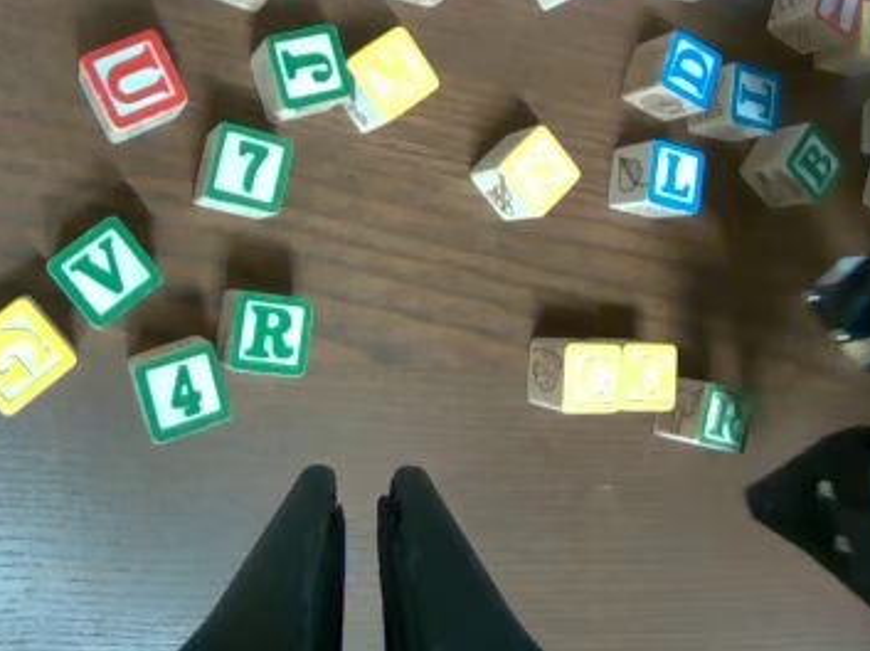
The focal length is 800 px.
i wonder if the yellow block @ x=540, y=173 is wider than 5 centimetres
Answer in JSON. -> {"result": false}
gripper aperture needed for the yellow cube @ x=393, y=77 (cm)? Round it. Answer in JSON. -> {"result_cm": 4}
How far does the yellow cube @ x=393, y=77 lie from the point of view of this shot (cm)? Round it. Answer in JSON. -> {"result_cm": 33}
